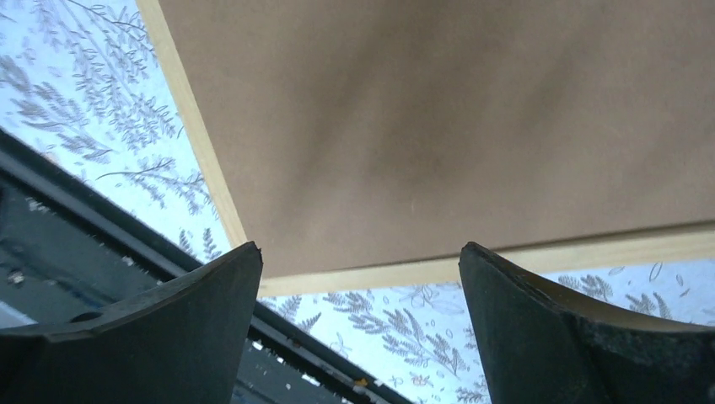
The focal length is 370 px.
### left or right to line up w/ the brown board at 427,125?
right

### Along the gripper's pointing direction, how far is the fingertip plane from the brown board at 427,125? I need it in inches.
2.7 in

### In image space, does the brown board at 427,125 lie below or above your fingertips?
above

